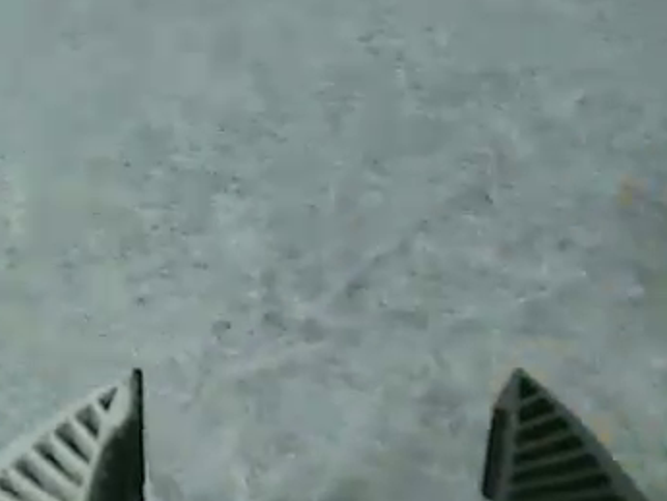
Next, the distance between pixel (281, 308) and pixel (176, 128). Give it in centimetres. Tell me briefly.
The distance of pixel (281, 308) from pixel (176, 128) is about 9 cm.
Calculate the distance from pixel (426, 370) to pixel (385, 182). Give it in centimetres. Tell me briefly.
Taking depth into account, pixel (426, 370) and pixel (385, 182) are 7 cm apart.
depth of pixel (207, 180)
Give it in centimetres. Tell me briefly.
Looking through the camera, pixel (207, 180) is about 29 cm away.
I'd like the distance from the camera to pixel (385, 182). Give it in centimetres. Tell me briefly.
Seen from the camera, pixel (385, 182) lies at a depth of 30 cm.
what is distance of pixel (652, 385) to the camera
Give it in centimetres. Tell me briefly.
From where the picture was taken, pixel (652, 385) is about 26 cm away.
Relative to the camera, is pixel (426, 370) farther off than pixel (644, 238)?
no
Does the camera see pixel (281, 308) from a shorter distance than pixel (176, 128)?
yes
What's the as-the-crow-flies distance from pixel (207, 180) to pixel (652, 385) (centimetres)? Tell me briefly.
Straight-line distance, pixel (207, 180) to pixel (652, 385): 15 cm.
